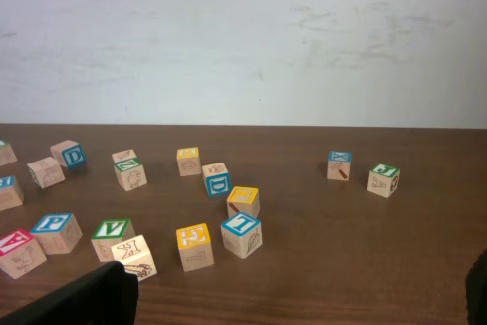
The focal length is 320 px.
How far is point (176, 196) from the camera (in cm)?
43.2
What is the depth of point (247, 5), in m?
0.538
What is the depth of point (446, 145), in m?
0.558
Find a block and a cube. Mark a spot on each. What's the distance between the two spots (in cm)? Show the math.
Block: pixel (15, 250), depth ≈ 30.8 cm
Cube: pixel (241, 228), depth ≈ 32.9 cm
Offset in the image plane ≈ 21.6 cm
Depth offset = 32.9 - 30.8 = 2.1 cm
Total distance = sqrt(offset in the image plane^2 + depth offset^2) = sqrt(21.6^2 + 2.1^2) = 21.7 cm
